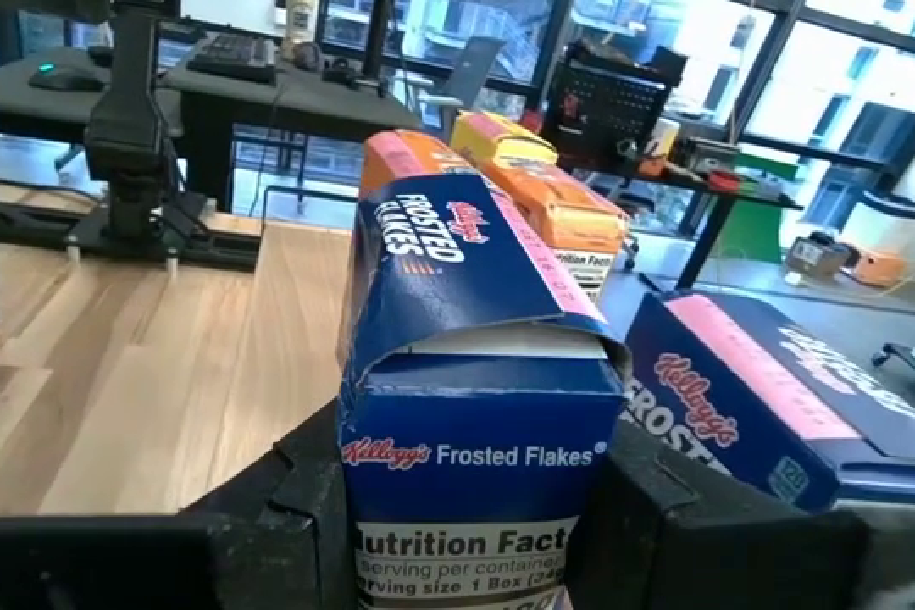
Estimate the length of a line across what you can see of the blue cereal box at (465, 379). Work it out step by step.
Physical size ≈ 3.7 cm
Edges: (345, 368), (625, 394)
Size in the image = √((625 - 345)² + (394 - 368)²) = 281 px
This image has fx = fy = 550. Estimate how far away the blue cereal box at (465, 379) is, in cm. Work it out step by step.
Depth = focal length × physical size / size in the image = 550 × 3.7 / 281 = 7.2 cm
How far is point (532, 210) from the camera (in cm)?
22.0
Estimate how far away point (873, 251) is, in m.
3.985
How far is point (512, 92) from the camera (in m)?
3.537
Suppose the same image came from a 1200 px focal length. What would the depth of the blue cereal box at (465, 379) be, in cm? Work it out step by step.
Depth = focal length × physical size / size in the image = 1200 × 3.7 / 281 = 15.8 cm
